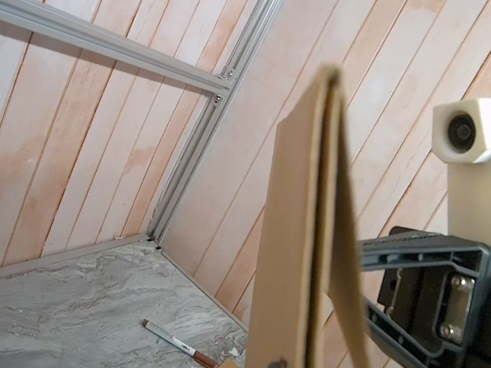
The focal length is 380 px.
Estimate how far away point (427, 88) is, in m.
0.75
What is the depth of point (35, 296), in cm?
57.5
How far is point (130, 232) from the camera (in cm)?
86.2
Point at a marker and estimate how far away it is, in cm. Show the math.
Location: (159, 331)
Opposite edges: (142, 321), (215, 367)
Span in the image = sqrt((215 - 142)^2 + (367 - 321)^2) = 86 px
True span: about 14.1 cm
Distance from the camera = focal length * true span / span in the image = 380 * 14.1 / 86 = 62.3 cm
